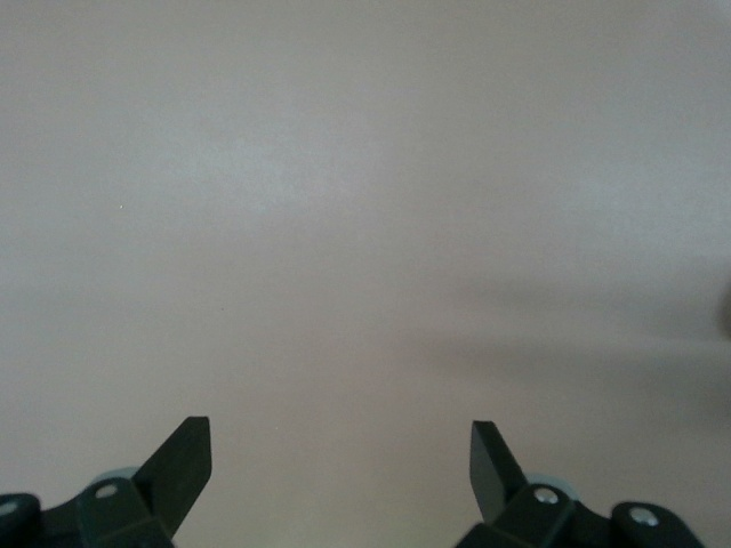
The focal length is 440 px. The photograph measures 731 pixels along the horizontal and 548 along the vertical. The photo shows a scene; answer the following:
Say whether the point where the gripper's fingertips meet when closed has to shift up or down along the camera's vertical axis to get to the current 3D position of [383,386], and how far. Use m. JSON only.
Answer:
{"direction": "down", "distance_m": 0.095}

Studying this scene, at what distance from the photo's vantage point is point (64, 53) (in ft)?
2.036

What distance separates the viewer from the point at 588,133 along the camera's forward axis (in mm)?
588

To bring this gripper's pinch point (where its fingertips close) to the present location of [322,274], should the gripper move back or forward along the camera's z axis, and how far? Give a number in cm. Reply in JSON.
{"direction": "forward", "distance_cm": 46.9}

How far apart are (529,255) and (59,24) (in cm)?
73.1

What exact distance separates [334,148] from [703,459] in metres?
0.683

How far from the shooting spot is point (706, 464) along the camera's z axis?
62.6 cm

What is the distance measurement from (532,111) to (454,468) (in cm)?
51.9

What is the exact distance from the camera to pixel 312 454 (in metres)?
0.667

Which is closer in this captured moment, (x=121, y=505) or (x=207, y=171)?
(x=121, y=505)

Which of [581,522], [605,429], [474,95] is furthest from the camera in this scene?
[605,429]

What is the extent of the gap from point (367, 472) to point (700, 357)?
50.2cm

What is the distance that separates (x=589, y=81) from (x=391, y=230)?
0.327 m

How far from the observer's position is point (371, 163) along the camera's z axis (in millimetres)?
611

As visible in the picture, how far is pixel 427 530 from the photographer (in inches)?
26.31

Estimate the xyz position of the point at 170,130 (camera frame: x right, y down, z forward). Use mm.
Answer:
(-281, -210, 624)

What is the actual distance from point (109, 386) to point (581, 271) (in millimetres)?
719

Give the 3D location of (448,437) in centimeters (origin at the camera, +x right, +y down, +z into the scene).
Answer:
(11.6, 23.4, 64.9)

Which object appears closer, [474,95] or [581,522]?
[581,522]

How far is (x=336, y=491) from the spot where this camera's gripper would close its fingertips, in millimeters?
572

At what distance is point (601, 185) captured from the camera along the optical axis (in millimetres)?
595

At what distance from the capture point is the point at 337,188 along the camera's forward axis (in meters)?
0.618

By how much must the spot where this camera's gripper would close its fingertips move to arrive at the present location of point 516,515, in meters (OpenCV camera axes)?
(0.044, -0.009, -0.065)

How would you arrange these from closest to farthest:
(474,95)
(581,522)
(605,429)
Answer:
(581,522)
(474,95)
(605,429)

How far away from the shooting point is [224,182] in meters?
0.627

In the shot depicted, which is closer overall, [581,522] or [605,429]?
[581,522]

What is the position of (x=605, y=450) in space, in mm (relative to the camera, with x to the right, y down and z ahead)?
(342, 248, 635)
